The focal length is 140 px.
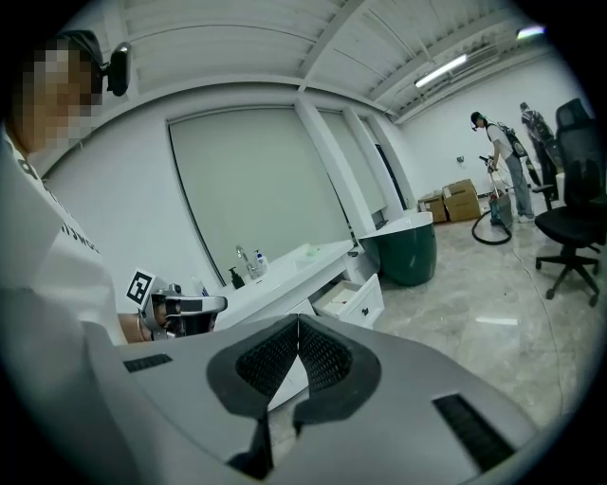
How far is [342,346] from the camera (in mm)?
64

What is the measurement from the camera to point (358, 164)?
1.951 metres

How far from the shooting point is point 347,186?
154.8 cm

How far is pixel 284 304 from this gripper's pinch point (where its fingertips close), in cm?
56.2

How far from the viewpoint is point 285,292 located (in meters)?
0.583

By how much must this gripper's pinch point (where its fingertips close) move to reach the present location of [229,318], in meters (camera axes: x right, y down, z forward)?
(-0.265, 0.233, 0.369)

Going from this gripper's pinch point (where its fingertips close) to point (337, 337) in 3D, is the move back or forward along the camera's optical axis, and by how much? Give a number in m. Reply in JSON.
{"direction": "back", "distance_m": 0.032}

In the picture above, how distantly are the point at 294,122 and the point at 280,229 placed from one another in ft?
4.771

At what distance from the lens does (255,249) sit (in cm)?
121.6

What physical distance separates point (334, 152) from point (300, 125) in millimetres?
613

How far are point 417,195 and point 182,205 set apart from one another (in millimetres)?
3735

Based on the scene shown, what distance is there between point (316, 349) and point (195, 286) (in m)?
0.916

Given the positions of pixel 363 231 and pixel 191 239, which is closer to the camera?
pixel 191 239

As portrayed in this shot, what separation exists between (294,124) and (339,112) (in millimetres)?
1111

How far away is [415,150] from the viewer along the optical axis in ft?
8.862

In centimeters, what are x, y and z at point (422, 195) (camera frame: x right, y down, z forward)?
(274.1, -109.4, 259.1)

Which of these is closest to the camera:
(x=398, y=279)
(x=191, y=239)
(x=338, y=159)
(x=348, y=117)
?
(x=191, y=239)

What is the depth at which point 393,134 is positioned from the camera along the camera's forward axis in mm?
2413

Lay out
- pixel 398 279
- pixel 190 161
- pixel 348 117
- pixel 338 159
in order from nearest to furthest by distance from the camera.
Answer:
pixel 190 161 < pixel 398 279 < pixel 338 159 < pixel 348 117

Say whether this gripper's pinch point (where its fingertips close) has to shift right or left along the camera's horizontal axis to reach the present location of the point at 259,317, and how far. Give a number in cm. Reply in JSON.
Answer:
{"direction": "left", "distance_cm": 17.4}

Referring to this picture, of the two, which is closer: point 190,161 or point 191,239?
point 191,239

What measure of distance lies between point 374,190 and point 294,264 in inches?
74.11

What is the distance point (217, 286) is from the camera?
0.884 metres

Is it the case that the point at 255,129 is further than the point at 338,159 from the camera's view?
No

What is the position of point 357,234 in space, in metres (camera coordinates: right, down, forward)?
(0.698, -0.117, 1.733)

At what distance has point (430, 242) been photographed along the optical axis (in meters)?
0.924

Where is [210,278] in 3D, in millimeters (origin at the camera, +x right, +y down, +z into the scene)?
(-622, 234, 864)
